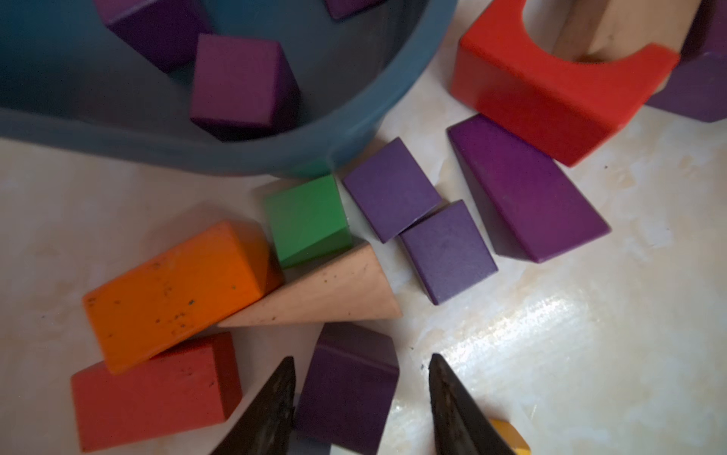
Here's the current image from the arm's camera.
> Hit the red arch block near [564, 103] from its right side, as seen in the image: would it move toward the picture's middle?
Yes.
> Sweeping across the image from its left edge, which of the red arch block near [564, 103] or the purple brick near [395, 195] would the gripper draw level with first?
The purple brick.
